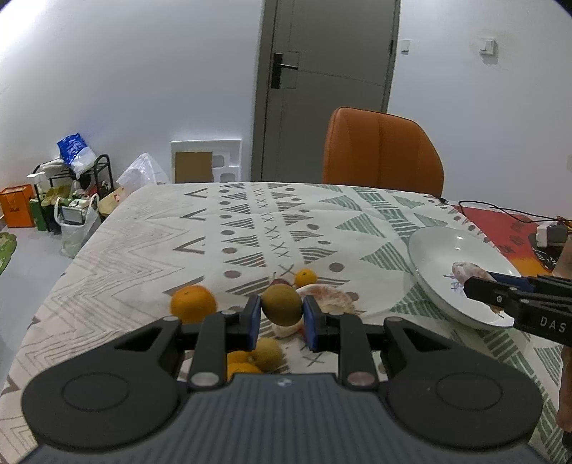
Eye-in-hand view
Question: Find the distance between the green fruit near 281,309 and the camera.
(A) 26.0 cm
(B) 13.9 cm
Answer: (B)

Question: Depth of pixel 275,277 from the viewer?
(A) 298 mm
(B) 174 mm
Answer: (A)

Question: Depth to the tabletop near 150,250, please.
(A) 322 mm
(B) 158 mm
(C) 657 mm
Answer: (A)

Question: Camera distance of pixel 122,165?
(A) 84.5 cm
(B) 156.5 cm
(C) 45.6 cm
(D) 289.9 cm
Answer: (B)

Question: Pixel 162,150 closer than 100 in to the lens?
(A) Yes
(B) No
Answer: (A)

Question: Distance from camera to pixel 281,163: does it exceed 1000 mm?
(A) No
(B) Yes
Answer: (B)

